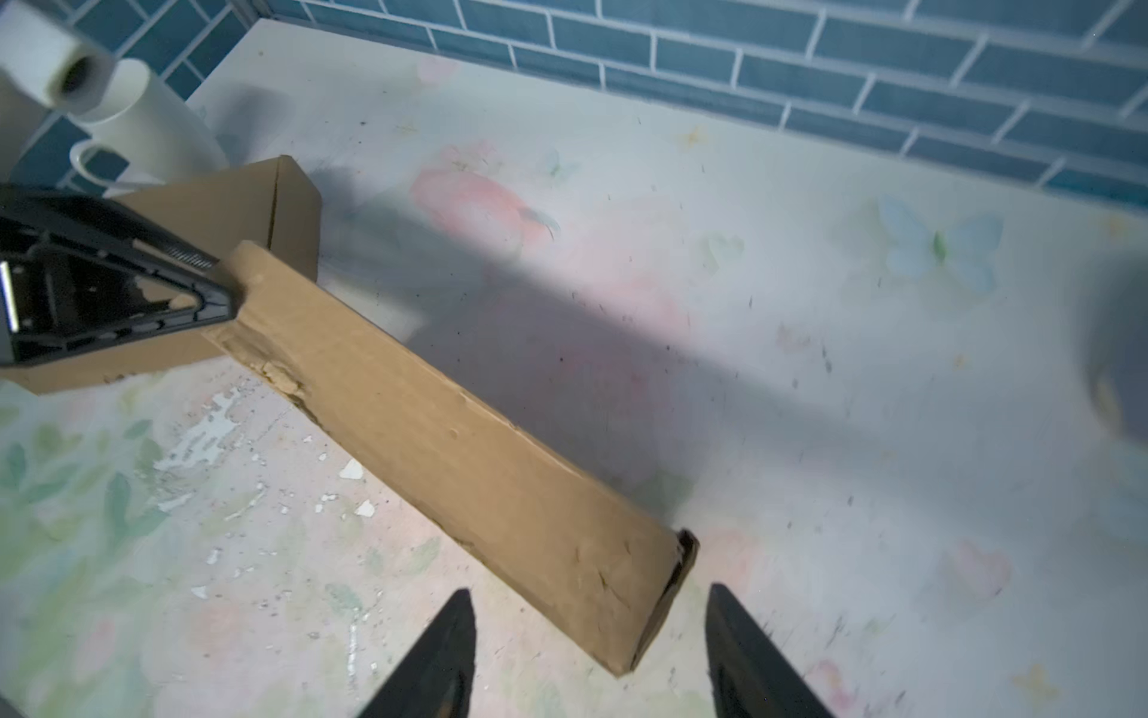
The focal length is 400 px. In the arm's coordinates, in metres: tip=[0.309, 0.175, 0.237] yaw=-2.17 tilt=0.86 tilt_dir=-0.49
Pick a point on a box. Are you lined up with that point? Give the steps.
Box: pixel (595, 564)
Where the gripper would land if it went straight down: (600, 585)
Offset right in the image ≈ -0.001 m
Offset up in the image ≈ 0.007 m
Image right, in the arm's axes = (cos(yaw), sin(yaw)) = (cos(-2.17), sin(-2.17)) = (-0.564, -0.826)
Image up, in the arm's axes = (-sin(yaw), cos(yaw)) = (0.826, -0.564)
Move = offset right * image right + offset up * image up = -0.001 * (-0.564, -0.826) + 0.007 * (0.826, -0.564) = (0.006, -0.003) m
Goal = tip + move = (0.309, 0.175) + (0.006, -0.003) = (0.315, 0.172) m
Distance to move = sqrt(0.006^2 + (-0.003)^2) = 0.007 m
Lined up (within 0.02 m)? 0.007 < 0.02, so yes
